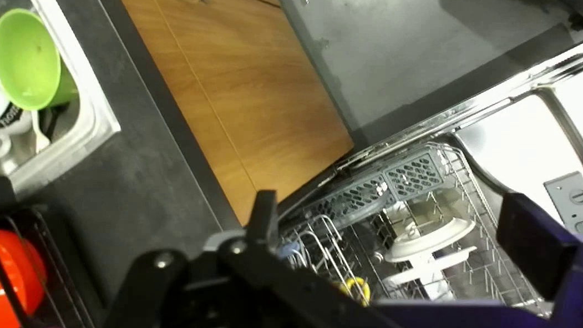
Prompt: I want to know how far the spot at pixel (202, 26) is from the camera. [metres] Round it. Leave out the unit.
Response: 0.74

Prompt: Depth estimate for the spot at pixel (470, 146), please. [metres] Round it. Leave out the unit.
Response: 0.96

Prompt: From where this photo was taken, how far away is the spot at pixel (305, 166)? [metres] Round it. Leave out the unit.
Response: 0.85

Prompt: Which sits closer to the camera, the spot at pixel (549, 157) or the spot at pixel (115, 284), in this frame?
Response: spot at pixel (115, 284)

